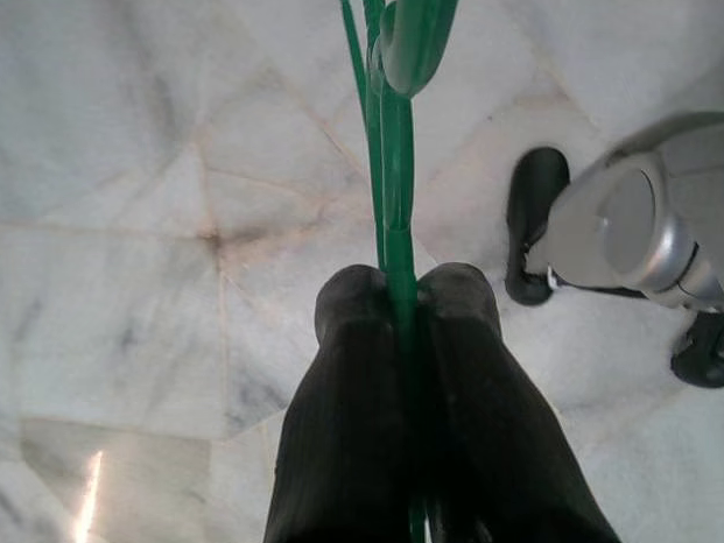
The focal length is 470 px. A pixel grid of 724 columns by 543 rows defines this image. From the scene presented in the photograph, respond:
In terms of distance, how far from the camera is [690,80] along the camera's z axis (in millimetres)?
531

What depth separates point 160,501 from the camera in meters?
0.743

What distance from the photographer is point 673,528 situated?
63.0 cm

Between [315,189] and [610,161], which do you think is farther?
[315,189]

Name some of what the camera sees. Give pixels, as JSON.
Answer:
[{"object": "green hanger", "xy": [392, 133]}]

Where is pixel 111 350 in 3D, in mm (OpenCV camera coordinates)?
(-389, 123, 713)

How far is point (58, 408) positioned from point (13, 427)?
105mm

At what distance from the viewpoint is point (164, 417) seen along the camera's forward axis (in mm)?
715

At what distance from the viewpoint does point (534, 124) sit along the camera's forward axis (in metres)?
0.564

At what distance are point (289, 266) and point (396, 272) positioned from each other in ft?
1.877

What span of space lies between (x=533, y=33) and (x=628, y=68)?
11.8 centimetres

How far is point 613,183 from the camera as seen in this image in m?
0.287

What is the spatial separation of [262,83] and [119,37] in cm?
21.0

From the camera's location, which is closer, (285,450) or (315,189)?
(285,450)

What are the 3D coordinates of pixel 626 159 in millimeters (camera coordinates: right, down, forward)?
(161, -68, 281)

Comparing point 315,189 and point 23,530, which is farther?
point 23,530

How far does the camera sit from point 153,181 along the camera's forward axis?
65.9 centimetres

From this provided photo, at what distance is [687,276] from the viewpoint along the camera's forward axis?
24.1 centimetres
